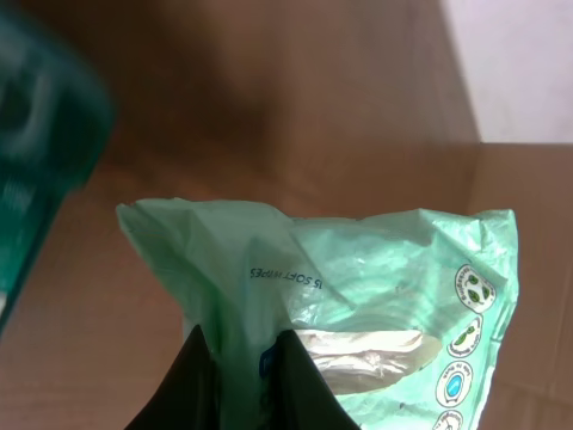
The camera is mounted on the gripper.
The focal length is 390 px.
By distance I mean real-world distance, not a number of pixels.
Based on this photo, what's the distance between point (189, 380) and point (517, 31)?

21.2 inches

Based on this photo, what's the distance between point (219, 45) and point (145, 389)?

6.8 inches

Based on this photo, what's the distance between point (554, 55) and point (142, 349)?

21.7 inches

